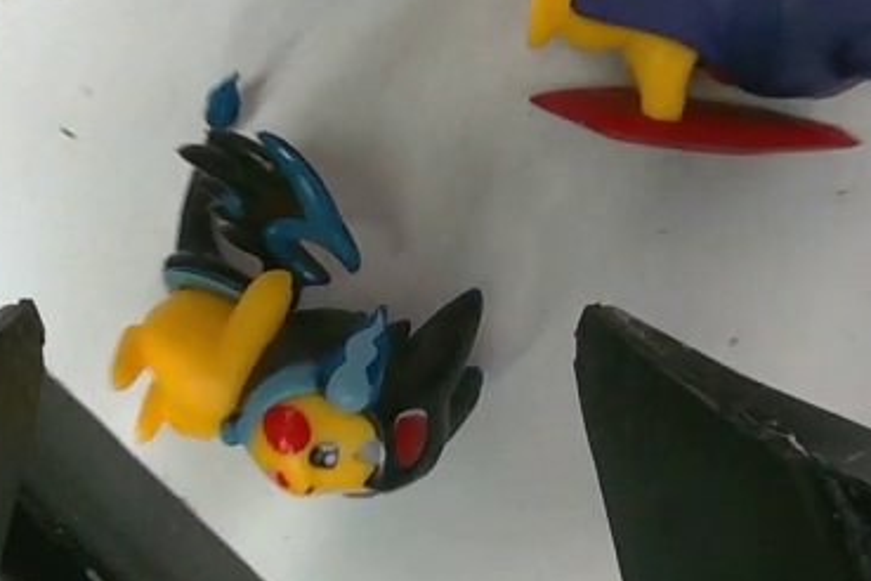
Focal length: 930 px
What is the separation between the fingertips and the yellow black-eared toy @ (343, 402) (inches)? About 0.5 inches.
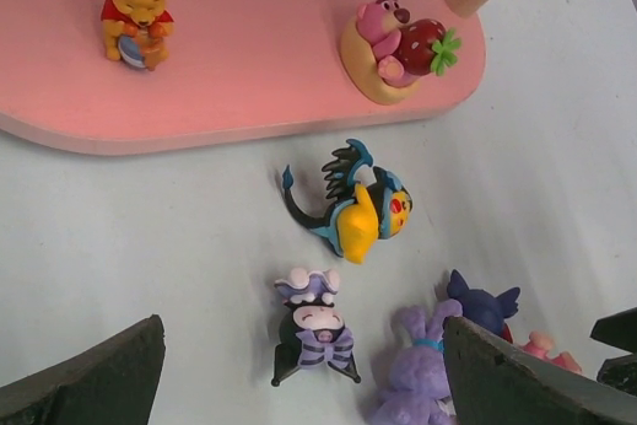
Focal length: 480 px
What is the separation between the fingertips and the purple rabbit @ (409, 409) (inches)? About 5.3 inches.
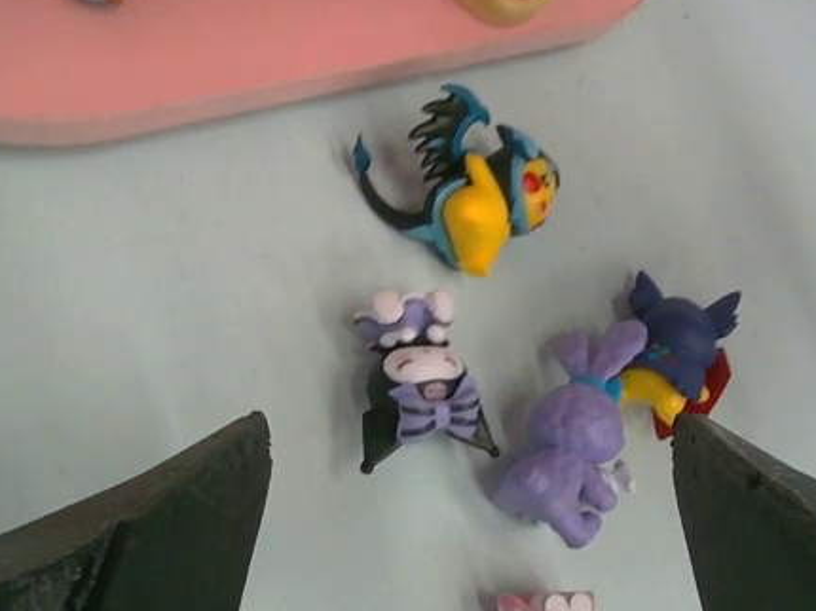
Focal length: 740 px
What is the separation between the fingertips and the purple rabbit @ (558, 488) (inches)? About 4.6 inches.
